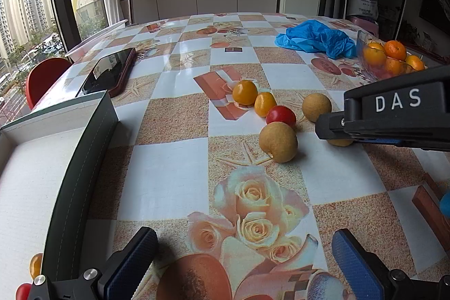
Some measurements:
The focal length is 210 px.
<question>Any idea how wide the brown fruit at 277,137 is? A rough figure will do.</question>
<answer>0.03m</answer>
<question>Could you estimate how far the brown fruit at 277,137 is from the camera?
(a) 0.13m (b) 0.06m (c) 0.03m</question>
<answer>(a)</answer>
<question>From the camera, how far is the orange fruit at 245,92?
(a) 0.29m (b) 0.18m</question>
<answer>(b)</answer>
